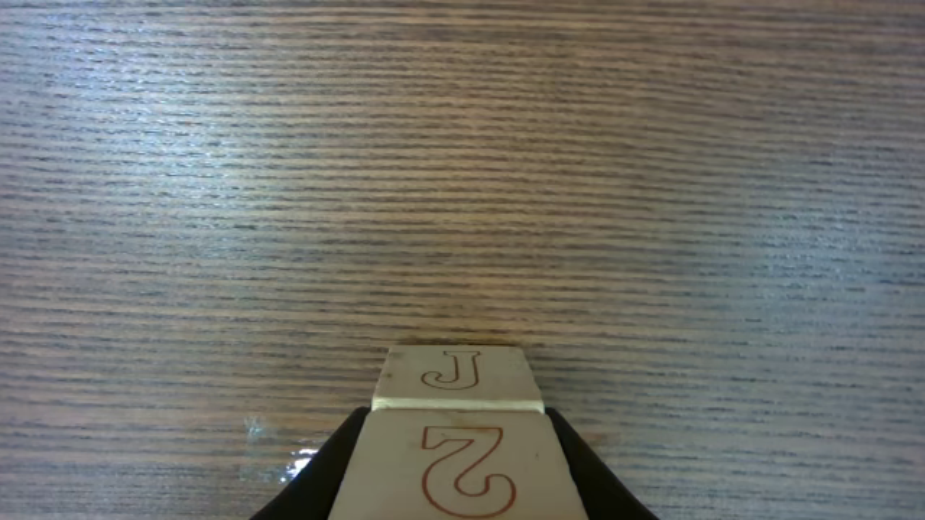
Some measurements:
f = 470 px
From fingertips to the pale wooden cube near (444, 464), what's the distance?
A: 28mm B: 55mm C: 14mm
Answer:
A
